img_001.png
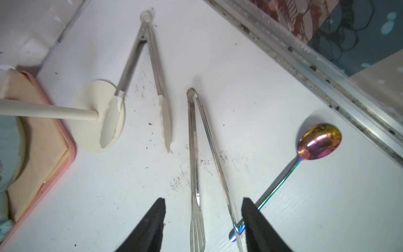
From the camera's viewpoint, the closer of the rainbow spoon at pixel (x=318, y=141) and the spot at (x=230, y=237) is the rainbow spoon at pixel (x=318, y=141).
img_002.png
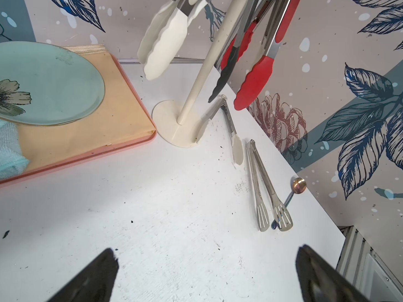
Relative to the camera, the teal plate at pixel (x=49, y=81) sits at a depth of 36.0 cm.
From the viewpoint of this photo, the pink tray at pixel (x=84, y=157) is 32.2 cm away.
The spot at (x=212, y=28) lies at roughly 67.8 cm from the camera.
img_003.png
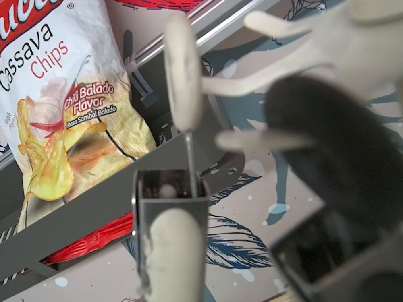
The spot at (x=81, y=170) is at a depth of 19.5 cm.
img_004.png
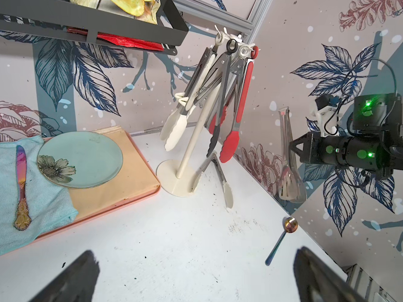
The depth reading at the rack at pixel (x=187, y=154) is 58.7 cm.
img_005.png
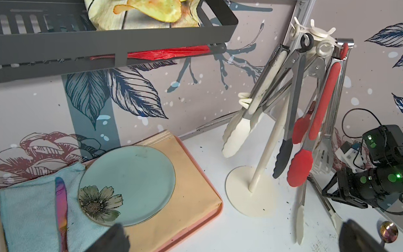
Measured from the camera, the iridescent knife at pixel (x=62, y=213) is 48.4 cm away.
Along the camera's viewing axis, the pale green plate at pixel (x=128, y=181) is 54.5 cm out.
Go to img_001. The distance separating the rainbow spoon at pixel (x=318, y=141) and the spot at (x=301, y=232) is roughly 12.2 cm.
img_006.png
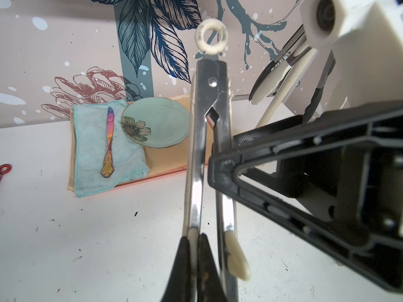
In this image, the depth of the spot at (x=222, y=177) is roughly 8.2 cm.
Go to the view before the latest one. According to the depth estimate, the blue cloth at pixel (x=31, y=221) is 45.6 cm from the camera.
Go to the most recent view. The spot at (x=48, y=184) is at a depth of 33.2 cm.
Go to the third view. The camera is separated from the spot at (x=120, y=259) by 45.8 cm.
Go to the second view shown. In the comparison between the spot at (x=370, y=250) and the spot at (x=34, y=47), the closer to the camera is the spot at (x=34, y=47).
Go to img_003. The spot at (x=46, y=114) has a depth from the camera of 22.9 cm.
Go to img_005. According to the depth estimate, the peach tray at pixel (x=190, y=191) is 54.7 cm from the camera.
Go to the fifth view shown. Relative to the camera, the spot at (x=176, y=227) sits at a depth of 48.4 cm.
